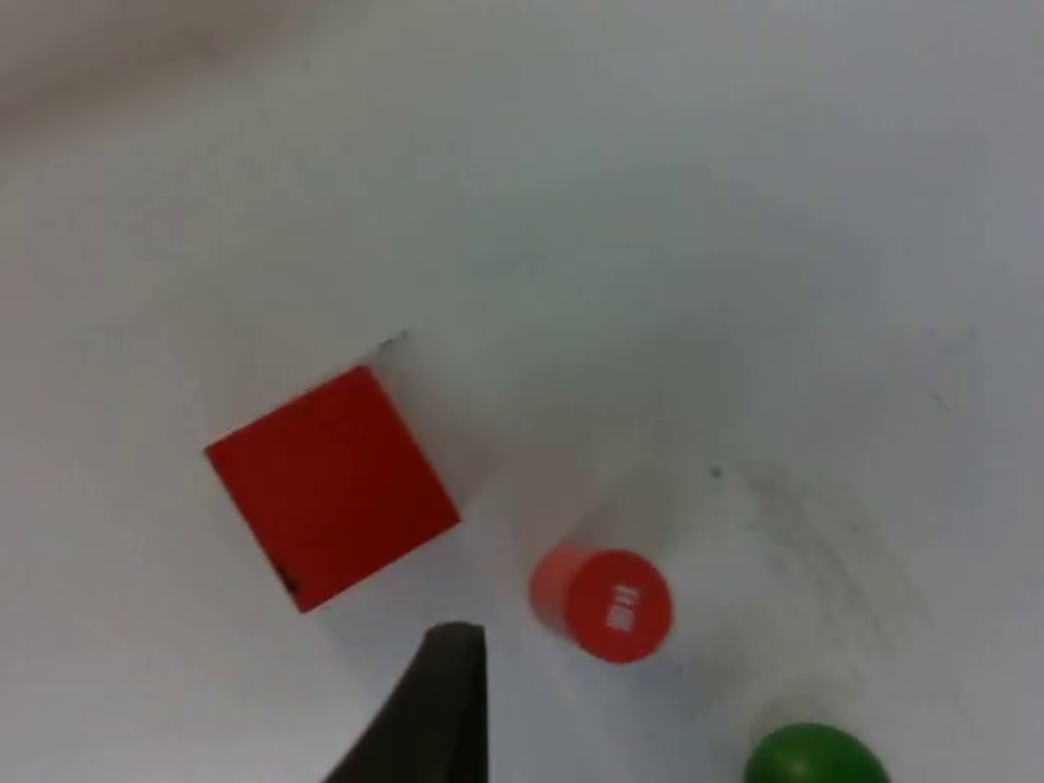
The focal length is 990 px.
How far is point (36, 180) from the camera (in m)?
0.305
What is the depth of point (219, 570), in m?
0.296
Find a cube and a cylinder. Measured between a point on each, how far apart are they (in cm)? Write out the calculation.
Cube: pixel (330, 486), depth ~ 25.7 cm
Cylinder: pixel (601, 604), depth ~ 25.5 cm
Gap across the image ~ 7.6 cm
Depth gap = 25.7 - 25.5 = 0.2 cm
Total distance = sqrt(gap across the image**2 + depth gap**2) = sqrt(7.6**2 + 0.2**2) = 7.6 cm
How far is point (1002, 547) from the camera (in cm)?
34.3
